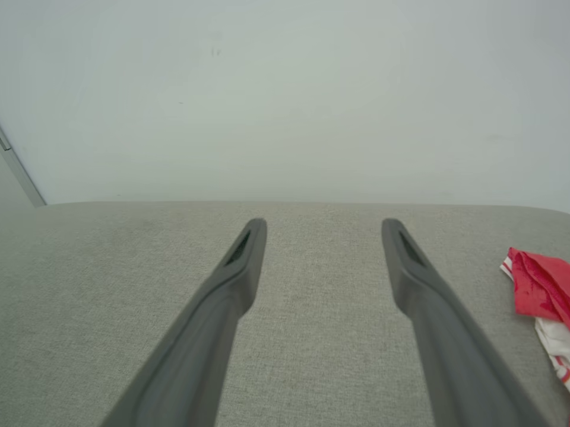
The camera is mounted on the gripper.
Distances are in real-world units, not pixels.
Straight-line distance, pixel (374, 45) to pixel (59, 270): 0.603 metres.
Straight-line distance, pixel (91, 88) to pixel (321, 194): 0.578 metres.
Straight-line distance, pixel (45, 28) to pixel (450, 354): 0.913 metres.
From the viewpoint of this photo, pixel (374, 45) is 0.501 metres away.
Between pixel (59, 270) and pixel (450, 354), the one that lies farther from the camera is pixel (59, 270).
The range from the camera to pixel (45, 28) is 0.649 metres.
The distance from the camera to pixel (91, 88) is 0.698 metres.
